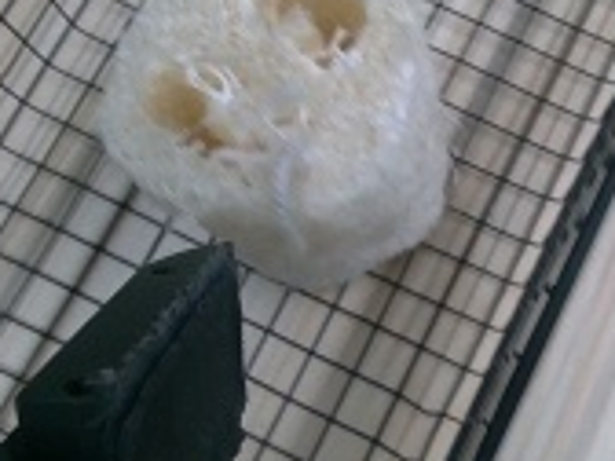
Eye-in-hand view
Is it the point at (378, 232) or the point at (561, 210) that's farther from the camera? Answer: I think the point at (561, 210).
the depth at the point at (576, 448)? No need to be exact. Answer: Around 20 centimeters.
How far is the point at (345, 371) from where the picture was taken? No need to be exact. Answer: It's roughly 21 centimeters from the lens.
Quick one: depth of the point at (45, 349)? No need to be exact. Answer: Depth: 22 centimeters.
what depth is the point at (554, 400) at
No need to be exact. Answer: About 20 centimeters.
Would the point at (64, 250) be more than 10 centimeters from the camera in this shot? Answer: Yes.
